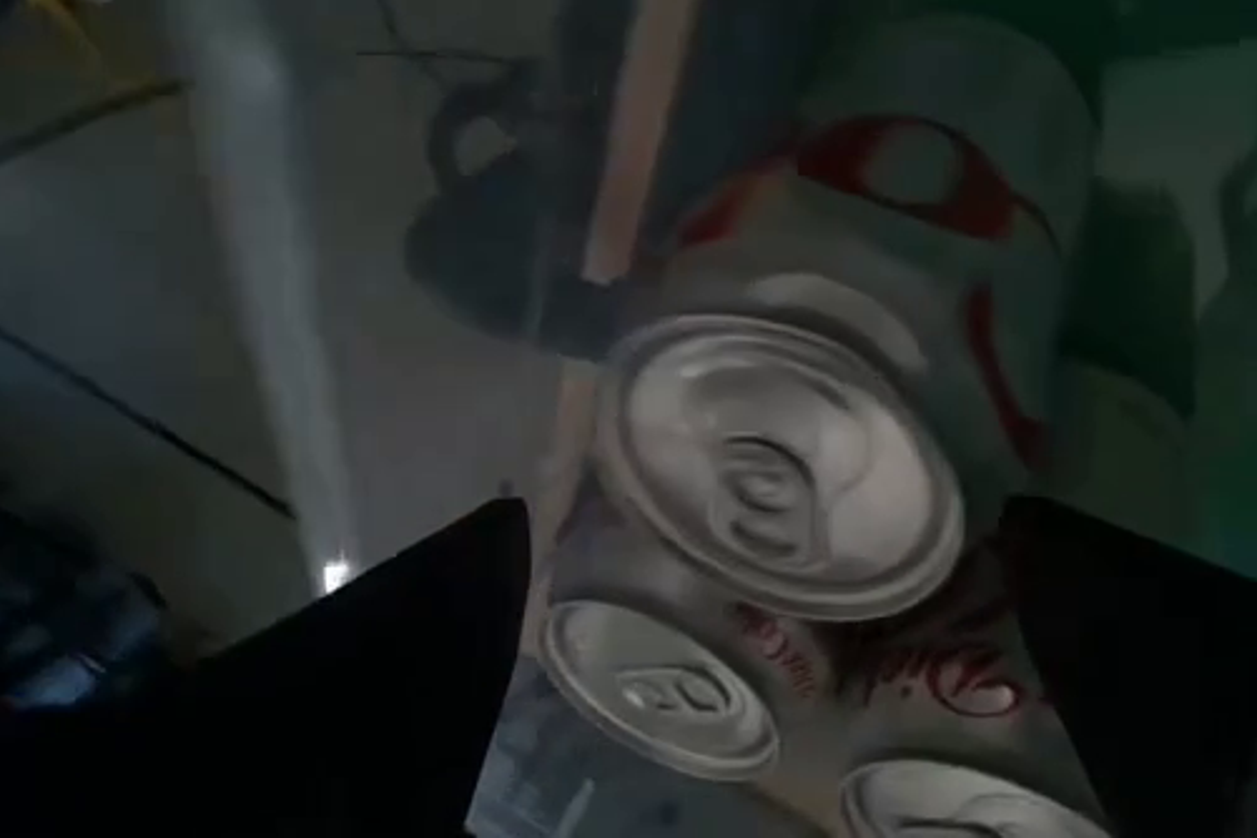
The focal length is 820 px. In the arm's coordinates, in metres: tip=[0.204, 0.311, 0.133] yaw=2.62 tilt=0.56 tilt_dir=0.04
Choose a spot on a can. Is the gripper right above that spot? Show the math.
Can: pixel (784, 467)
Going straight down, the gripper lands at: (788, 487)
Error right in the image ≈ -0.001 m
Error up in the image ≈ 0.003 m
Image right, in the arm's axes = (cos(yaw), sin(yaw)) = (cos(2.62), sin(2.62)) = (-0.867, 0.498)
Image up, in the arm's axes = (-sin(yaw), cos(yaw)) = (-0.498, -0.867)
Move = error right × image right + error up × image up = -0.001 × (-0.867, 0.498) + 0.003 × (-0.498, -0.867) = (-0.001, -0.003) m
New position = tip + move = (0.204, 0.311) + (-0.001, -0.003) = (0.203, 0.308) m
Length of the move = √((-0.001)² + (-0.003)²) = 0.003 m
Lined up (within 0.02 m)? 0.003 < 0.02, so yes
